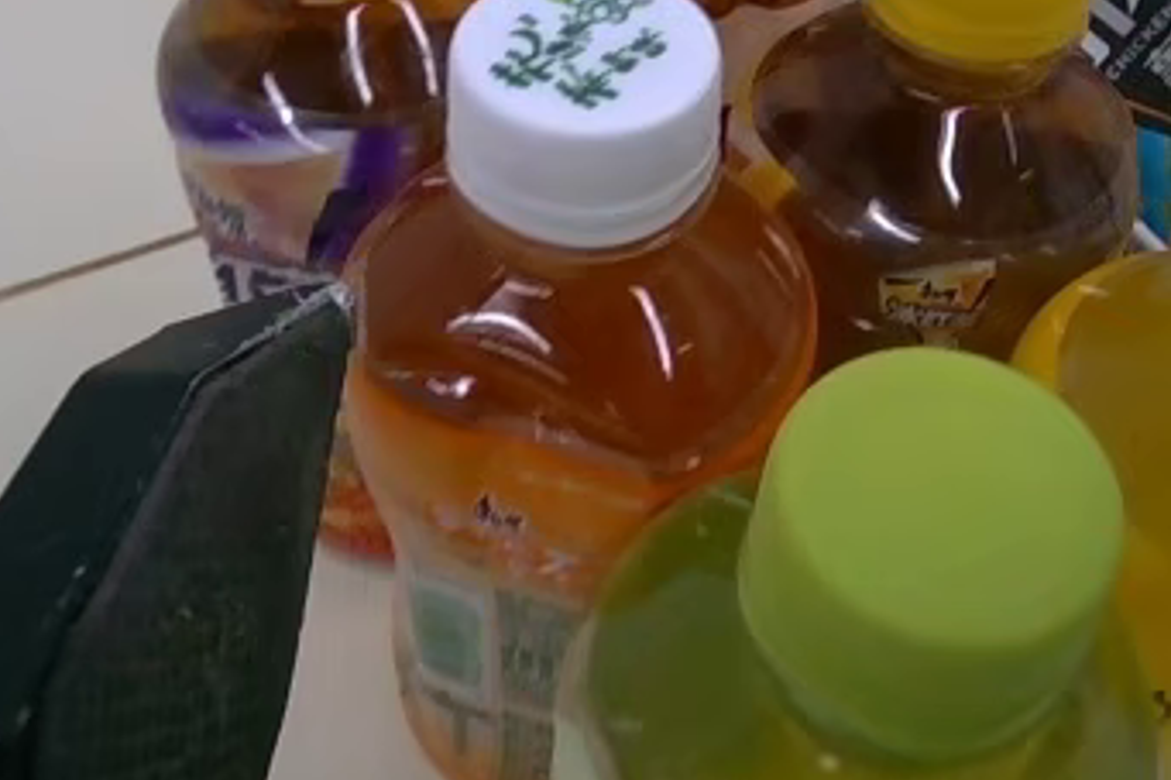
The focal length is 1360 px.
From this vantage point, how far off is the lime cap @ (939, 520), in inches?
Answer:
I'd say 4.0 inches.
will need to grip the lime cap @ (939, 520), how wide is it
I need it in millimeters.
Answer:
Around 26 millimeters across.
